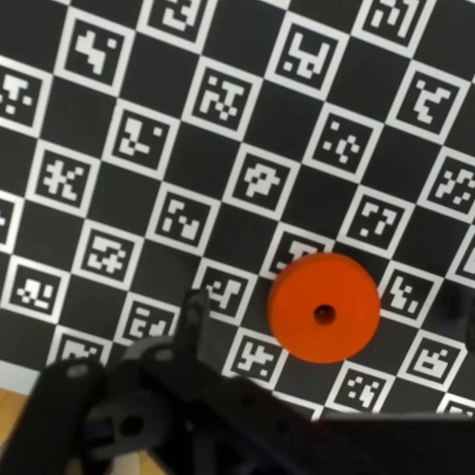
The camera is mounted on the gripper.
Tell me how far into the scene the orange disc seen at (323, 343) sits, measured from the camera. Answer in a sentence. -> That's 6.3 in.
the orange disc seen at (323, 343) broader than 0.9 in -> yep
